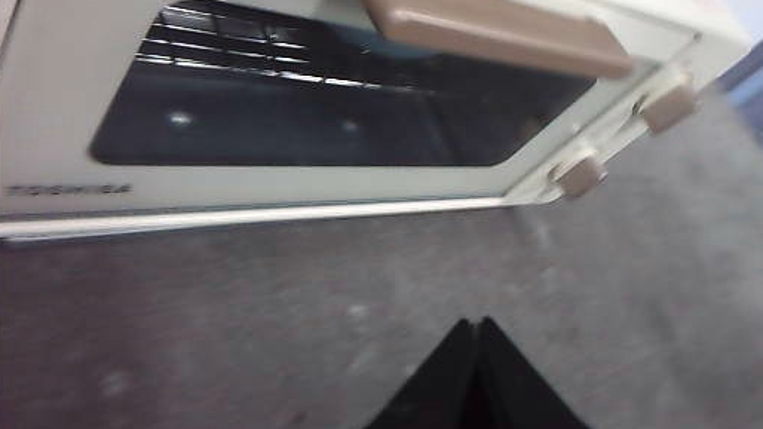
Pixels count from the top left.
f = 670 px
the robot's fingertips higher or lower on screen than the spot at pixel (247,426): higher
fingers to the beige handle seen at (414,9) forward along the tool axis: 3.8 inches
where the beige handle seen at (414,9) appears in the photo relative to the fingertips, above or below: above
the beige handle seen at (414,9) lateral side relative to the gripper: left
